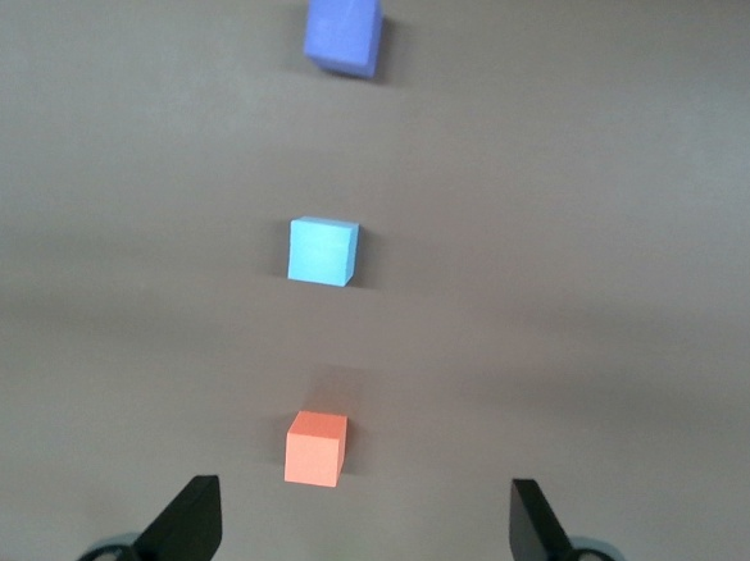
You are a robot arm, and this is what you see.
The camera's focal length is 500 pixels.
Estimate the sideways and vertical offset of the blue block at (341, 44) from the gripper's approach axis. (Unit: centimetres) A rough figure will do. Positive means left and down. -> (+4, -27)
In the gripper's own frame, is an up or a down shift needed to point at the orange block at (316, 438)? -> down
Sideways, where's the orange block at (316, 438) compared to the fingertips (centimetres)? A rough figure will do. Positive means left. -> +8
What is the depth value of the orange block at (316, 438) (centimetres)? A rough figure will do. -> 56
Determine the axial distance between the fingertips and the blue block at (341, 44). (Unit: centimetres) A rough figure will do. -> 32
